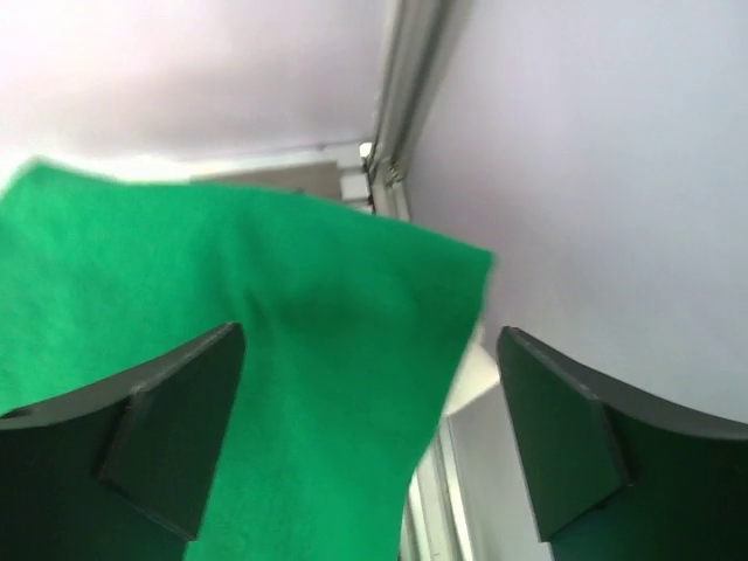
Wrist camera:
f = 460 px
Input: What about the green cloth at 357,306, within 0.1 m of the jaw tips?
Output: Yes.
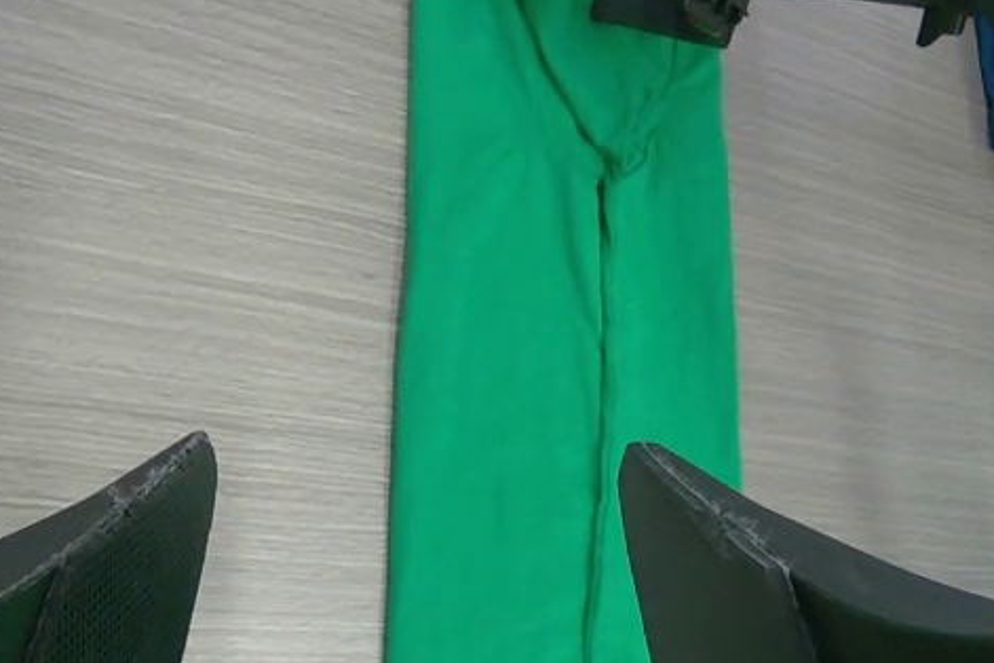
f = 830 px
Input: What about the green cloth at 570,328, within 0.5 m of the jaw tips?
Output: Yes.
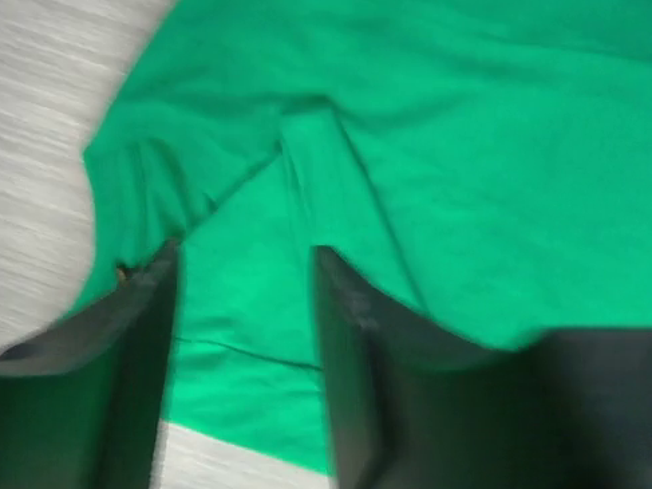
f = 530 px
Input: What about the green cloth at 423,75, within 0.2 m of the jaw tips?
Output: Yes.
